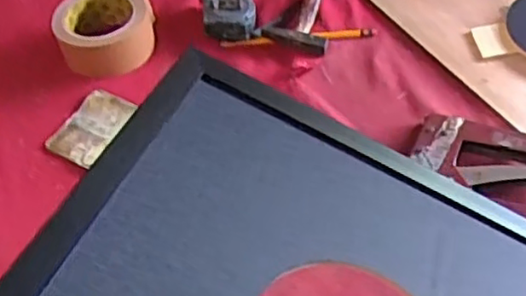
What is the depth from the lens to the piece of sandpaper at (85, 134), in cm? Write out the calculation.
Opposite edges: (115, 95), (64, 159)
Real size across the view ≈ 8.7 cm
Size in pixels = √((115 - 64)² + (159 - 95)²) = 82 px
Focal length ≈ 680 px
Distance from the camera = focal length · real size / size in pixels = 680 · 8.7 / 82 = 72.1 cm
